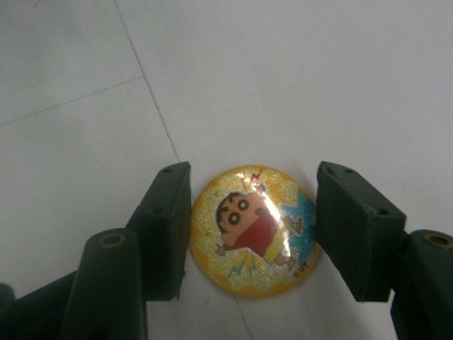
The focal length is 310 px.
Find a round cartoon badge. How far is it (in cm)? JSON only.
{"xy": [254, 247], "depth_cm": 8.4}
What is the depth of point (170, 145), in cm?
11.8
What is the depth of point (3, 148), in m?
0.118
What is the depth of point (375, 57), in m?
0.133
